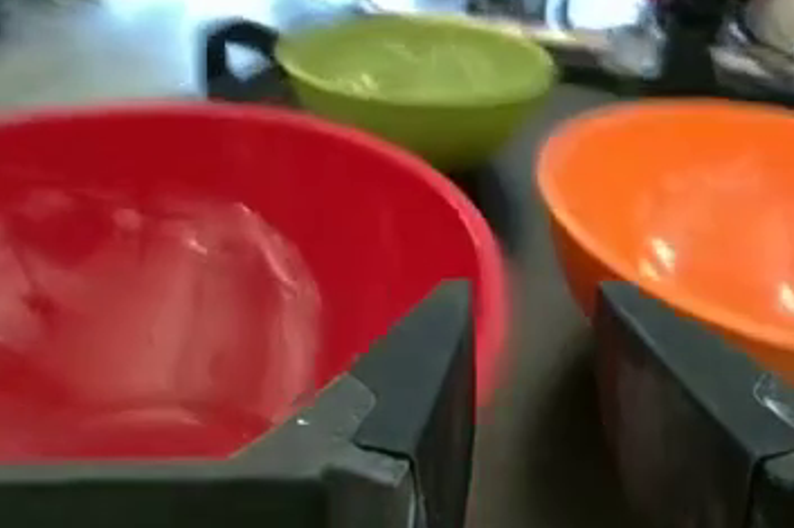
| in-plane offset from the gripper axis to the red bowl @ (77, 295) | Left: 175 millimeters; down: 92 millimeters. |
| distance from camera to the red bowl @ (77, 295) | 306 millimeters. |
